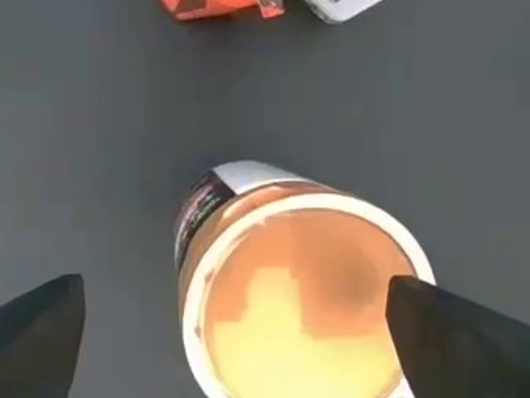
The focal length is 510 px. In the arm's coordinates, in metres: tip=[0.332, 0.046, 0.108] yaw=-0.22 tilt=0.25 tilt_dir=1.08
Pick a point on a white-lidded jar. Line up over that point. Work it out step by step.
White-lidded jar: at (293, 252)
Where the gripper would land: (238, 301)
Offset right in the picture ~ 0.012 m
Offset up in the picture ~ 0.011 m
Picture right, in the arm's axes = (cos(yaw), sin(yaw)) = (cos(-0.22), sin(-0.22)) = (0.976, -0.218)
Picture up, in the arm's axes = (-sin(yaw), cos(yaw)) = (0.218, 0.976)
Move = offset right * picture right + offset up * picture up = 0.012 * (0.976, -0.218) + 0.011 * (0.218, 0.976) = (0.014, 0.008) m
Target = tip + move = (0.332, 0.046) + (0.014, 0.008) = (0.346, 0.054) m
Length of the move = sqrt(0.014**2 + 0.008**2) = 0.016 m
Lined up before the move (within 0.02 m)? 0.016 < 0.02, so yes
